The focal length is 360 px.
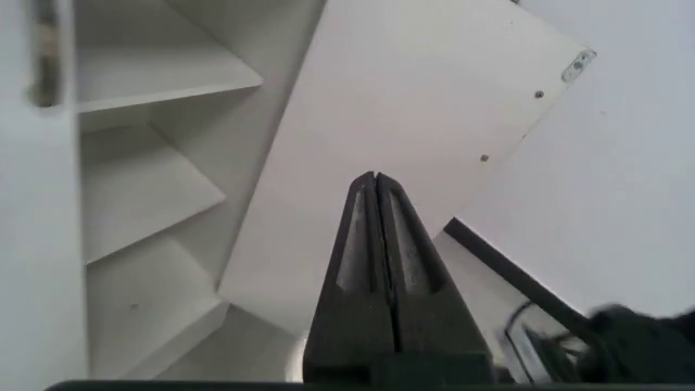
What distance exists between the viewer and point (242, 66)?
1.048 feet

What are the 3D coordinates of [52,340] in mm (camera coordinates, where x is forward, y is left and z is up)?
(234, 197, -96)

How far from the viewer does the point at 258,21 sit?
0.295 metres

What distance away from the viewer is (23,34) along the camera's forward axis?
14.5cm

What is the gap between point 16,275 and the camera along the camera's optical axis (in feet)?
0.623

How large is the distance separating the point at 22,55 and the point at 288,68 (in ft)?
0.628

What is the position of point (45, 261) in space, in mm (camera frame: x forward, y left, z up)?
(202, 174, -36)

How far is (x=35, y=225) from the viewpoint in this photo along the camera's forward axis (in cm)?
18.7

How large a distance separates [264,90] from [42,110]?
18.6cm

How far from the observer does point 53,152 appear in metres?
0.177

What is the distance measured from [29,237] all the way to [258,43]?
0.712 ft

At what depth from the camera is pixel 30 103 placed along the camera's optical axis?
6.25 inches

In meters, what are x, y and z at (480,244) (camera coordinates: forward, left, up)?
(1.052, -0.401, -0.139)

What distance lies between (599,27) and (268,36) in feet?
2.564

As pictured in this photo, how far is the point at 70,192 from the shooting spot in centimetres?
19.4

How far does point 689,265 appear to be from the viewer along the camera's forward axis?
82.1 cm
